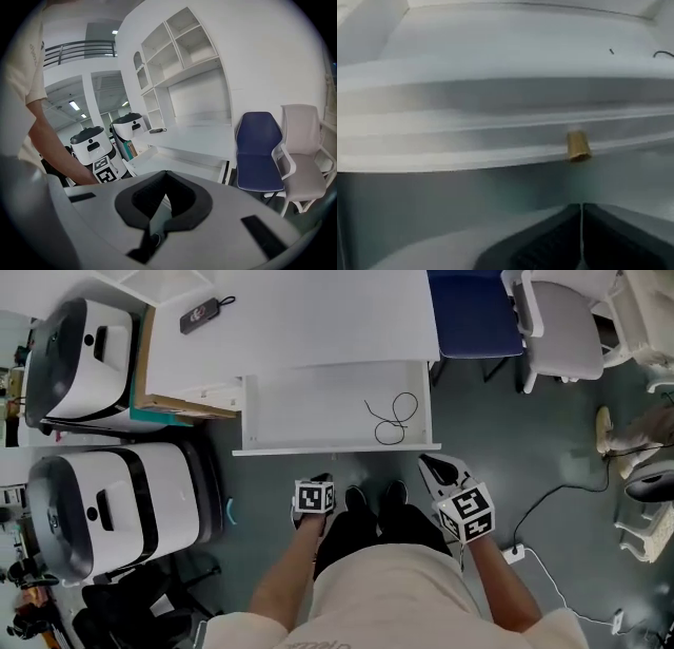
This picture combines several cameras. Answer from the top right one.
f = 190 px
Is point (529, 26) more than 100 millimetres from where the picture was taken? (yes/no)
Yes
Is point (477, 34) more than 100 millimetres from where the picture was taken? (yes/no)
Yes
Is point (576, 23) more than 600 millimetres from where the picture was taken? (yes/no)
No
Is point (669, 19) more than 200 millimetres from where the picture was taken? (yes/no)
Yes
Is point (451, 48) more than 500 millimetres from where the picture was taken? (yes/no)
No
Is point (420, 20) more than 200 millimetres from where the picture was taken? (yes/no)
Yes
